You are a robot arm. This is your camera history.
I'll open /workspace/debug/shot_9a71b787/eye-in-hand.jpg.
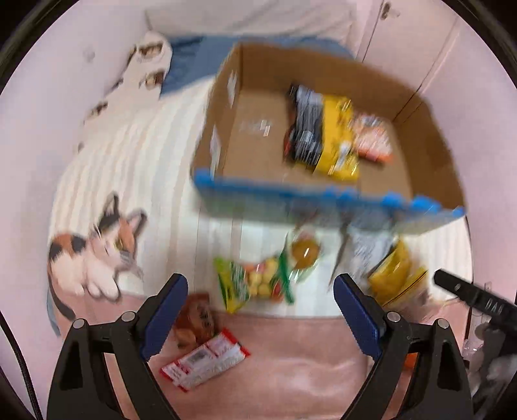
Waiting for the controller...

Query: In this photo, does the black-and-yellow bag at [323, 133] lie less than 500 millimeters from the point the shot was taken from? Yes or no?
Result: yes
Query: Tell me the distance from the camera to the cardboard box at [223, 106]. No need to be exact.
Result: Roughly 216 millimeters from the viewpoint.
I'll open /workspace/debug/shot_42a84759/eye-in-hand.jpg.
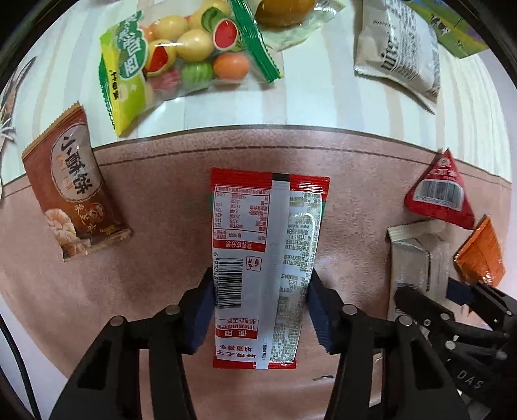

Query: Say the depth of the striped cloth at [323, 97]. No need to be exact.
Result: The striped cloth at [323, 97] sits about 107 millimeters away.
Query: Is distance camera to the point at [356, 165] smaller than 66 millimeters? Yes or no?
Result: no
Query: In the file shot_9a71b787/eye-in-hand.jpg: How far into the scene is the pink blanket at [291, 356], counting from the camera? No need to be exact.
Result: 219 millimeters or so.
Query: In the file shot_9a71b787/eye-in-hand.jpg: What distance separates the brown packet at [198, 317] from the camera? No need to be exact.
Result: Depth: 208 millimeters.
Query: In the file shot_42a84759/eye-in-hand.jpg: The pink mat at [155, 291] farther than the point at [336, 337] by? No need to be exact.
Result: It's 73 millimeters deeper.
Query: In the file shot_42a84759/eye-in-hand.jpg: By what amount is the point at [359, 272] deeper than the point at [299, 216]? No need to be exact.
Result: 48 millimeters, approximately.
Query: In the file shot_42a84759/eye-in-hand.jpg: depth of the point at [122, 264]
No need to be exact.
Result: The camera is 129 millimeters from the point at [122, 264].
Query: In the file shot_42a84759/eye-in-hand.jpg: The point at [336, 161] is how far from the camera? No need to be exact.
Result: Estimated at 121 millimeters.
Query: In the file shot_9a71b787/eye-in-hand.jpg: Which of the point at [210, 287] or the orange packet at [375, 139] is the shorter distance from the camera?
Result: The point at [210, 287] is the nearer one.
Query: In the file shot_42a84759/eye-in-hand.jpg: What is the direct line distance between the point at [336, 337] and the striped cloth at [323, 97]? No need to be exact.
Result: 134 millimeters
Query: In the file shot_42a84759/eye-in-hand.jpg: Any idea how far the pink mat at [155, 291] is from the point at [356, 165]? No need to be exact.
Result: Close to 179 millimeters.
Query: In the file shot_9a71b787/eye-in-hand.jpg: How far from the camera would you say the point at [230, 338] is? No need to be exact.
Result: About 211 millimeters from the camera.
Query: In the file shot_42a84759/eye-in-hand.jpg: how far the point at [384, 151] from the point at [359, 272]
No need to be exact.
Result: About 96 millimeters.
